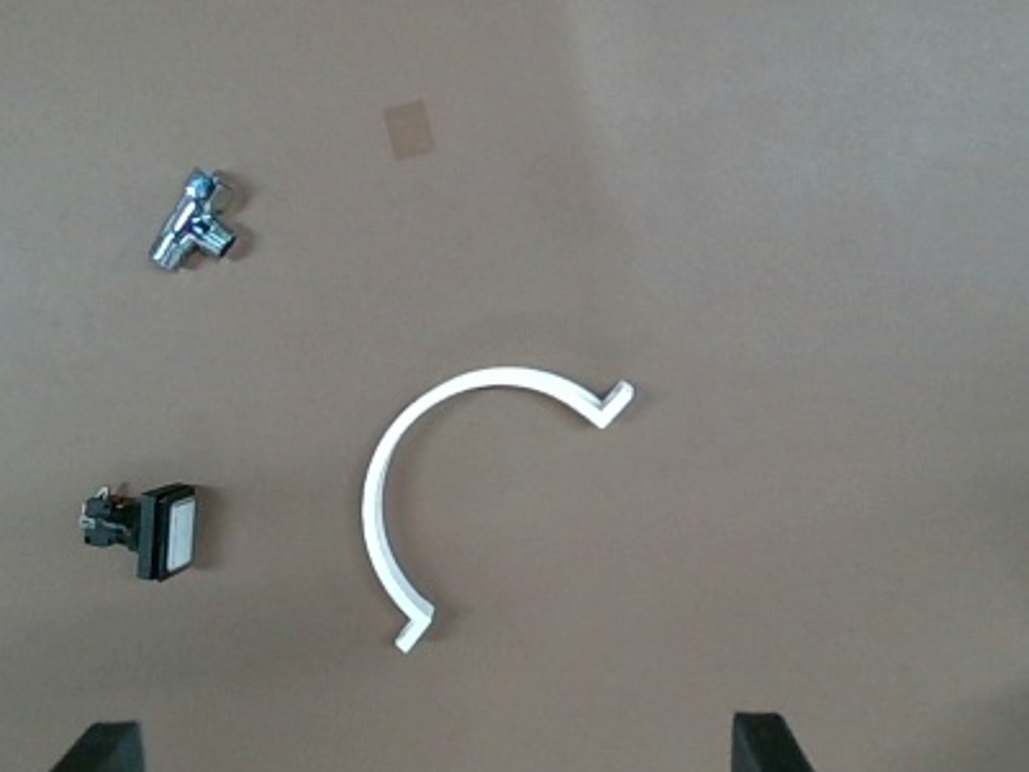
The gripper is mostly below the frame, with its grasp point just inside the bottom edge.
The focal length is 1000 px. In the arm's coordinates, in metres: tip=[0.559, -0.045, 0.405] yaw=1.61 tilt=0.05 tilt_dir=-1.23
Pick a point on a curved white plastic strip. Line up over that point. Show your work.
Curved white plastic strip: pixel (488, 378)
Spot straight below the gripper: (520, 397)
Gap right in the picture ≈ -0.018 m
Gap up in the picture ≈ 0.013 m
Picture right, in the arm's axes = (cos(yaw), sin(yaw)) = (cos(1.61), sin(1.61)) = (-0.039, 0.999)
Picture up, in the arm's axes = (-sin(yaw), cos(yaw)) = (-0.999, -0.039)
Move = gap right × picture right + gap up × picture up = -0.018 × (-0.039, 0.999) + 0.013 × (-0.999, -0.039) = (-0.012, -0.018) m
Goal = tip + move = (0.559, -0.045) + (-0.012, -0.018) = (0.547, -0.063) m
Length of the move = √((-0.012)² + (-0.018)²) = 0.022 m
Already lined up (within 0.02 m)? 0.022 ≥ 0.02, so no
